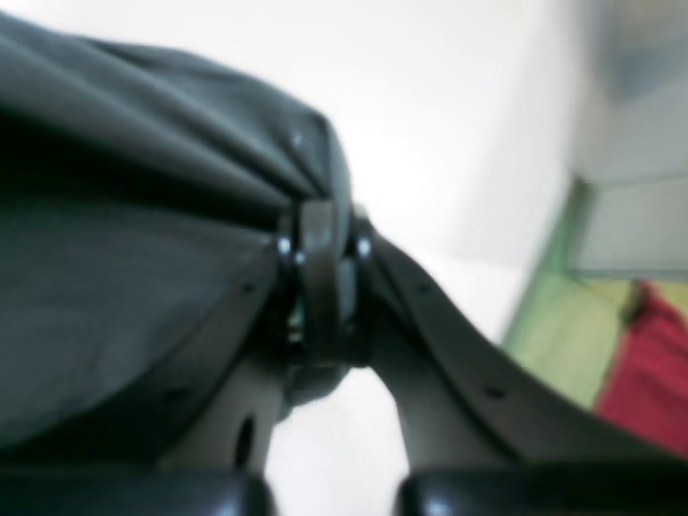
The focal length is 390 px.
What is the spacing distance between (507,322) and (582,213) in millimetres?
168

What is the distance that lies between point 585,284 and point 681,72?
0.827 feet

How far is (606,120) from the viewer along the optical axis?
1.492 feet

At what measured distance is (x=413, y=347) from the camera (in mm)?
76

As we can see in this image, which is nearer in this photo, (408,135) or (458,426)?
(458,426)

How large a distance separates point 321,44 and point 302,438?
253 millimetres

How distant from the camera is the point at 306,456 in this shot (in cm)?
25.2

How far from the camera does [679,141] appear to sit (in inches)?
15.63

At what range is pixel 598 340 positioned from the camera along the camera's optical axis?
450mm

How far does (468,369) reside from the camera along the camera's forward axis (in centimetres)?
6.3

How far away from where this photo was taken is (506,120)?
356mm

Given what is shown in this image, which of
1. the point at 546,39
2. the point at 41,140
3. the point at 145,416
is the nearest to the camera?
the point at 145,416

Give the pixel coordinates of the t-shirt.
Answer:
(58, 236)

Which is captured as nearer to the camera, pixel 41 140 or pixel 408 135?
pixel 41 140

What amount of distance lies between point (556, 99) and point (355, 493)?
1.331 feet

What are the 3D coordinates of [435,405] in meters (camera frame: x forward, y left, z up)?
(0.068, -0.016, -0.026)

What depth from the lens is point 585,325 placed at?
0.43 meters

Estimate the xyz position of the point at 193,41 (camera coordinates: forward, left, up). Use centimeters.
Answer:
(20.9, 8.1, 11.6)
